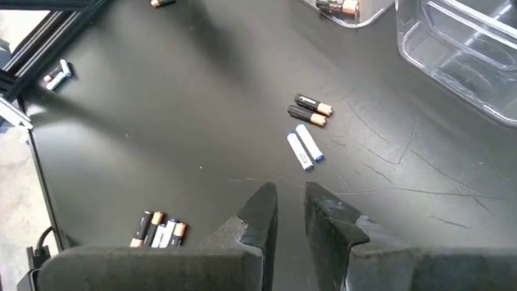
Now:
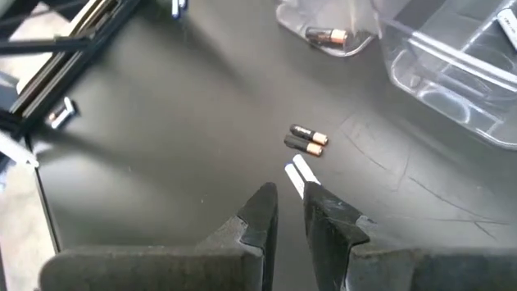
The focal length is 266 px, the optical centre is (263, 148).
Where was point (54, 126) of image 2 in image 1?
[49, 88]
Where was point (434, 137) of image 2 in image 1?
[440, 112]
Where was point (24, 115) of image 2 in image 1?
[18, 74]
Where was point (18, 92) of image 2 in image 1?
[11, 51]
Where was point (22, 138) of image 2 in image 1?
[15, 100]
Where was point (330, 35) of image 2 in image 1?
[342, 5]
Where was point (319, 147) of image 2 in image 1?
[323, 118]
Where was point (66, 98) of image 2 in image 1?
[62, 60]
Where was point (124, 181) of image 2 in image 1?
[121, 146]
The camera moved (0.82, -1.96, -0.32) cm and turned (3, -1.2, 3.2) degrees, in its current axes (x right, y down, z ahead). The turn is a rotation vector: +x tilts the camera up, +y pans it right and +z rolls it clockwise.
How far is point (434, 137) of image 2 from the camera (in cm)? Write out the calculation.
Match in image 1: (440, 112)
Lens distortion: small
With the camera's turn undone = (440, 112) rotated by (-3, 1.2, -3.2) degrees = (445, 116)
Disparity in y = 116 − 137 = -21 px
Pixels from centre = 116 − 148 = -32 px
Depth = (focal length × move down − pixels from centre × move ahead) / disparity = (266 × (-1.96) − (-32) × (-0.32)) / (-21) = (-521.36 − 10.24) / (-21) = -531.6 / (-21) = 25.3 cm
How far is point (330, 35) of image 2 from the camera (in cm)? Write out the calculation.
Match in image 1: (342, 5)
Lens distortion: small
With the camera's turn undone = (342, 5) rotated by (-3, 1.2, -3.2) degrees = (338, 17)
Disparity in y = 17 − 35 = -18 px
Pixels from centre = 17 − 148 = -131 px
Depth = (focal length × move down − pixels from centre × move ahead) / disparity = (266 × (-1.96) − (-131) × (-0.32)) / (-18) = (-521.36 − 41.92) / (-18) = -563.28 / (-18) = 31.3 cm
